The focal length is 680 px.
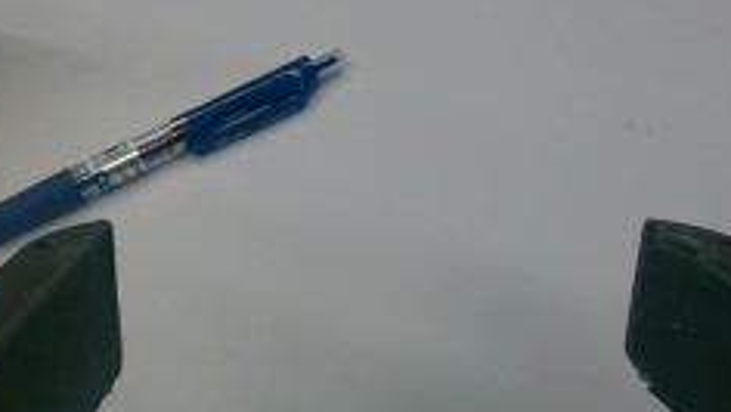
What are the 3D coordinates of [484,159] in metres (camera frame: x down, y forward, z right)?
(-0.014, 0.204, 0.035)

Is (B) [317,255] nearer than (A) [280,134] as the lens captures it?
Yes

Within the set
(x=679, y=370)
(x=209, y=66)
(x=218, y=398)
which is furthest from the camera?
(x=209, y=66)

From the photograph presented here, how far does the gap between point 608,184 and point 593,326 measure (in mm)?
45

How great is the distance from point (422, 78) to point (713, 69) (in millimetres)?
89

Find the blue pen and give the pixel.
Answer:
(128, 159)

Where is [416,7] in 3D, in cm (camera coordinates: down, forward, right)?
(-7.2, 24.9, 1.8)

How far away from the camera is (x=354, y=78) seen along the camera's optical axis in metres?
0.229

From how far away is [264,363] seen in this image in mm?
171

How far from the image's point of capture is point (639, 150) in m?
0.201

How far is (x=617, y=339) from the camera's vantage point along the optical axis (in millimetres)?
168

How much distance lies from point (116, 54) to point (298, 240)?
0.384 ft

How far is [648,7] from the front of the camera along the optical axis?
0.237 metres

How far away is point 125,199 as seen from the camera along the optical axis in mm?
207

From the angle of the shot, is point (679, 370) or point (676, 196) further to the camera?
point (676, 196)

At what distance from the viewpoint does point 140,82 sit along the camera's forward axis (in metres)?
0.239

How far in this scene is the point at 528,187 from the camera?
19.6 centimetres

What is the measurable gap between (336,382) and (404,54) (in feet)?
0.392
